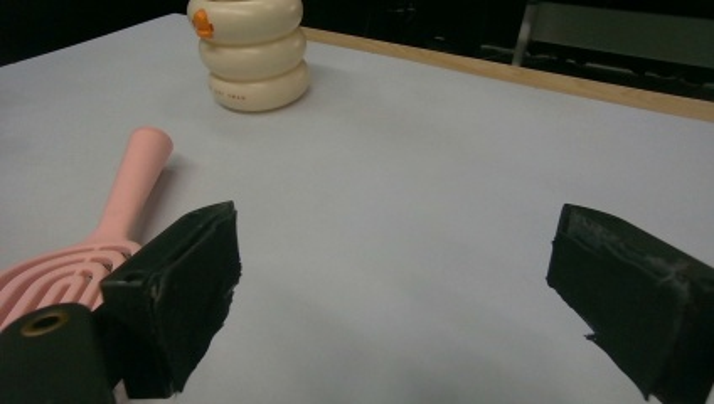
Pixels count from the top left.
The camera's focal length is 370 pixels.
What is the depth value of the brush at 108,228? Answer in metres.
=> 0.216
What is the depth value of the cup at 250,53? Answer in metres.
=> 0.319
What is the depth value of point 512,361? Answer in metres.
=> 0.175
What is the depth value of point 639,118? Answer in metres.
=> 0.335
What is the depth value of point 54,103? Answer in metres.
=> 0.389
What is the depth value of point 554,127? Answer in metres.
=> 0.328
